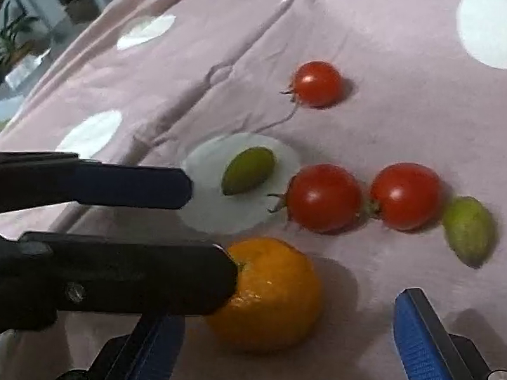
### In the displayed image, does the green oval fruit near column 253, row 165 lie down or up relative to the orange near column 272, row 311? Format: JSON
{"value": "up"}

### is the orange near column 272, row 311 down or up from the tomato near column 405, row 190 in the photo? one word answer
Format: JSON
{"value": "down"}

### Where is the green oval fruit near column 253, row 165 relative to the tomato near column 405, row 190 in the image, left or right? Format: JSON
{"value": "left"}

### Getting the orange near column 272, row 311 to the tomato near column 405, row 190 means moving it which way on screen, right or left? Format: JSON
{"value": "right"}

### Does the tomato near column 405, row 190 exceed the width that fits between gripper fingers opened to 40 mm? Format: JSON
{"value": false}

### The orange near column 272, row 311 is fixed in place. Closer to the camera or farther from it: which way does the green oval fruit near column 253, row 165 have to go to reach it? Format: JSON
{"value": "closer"}

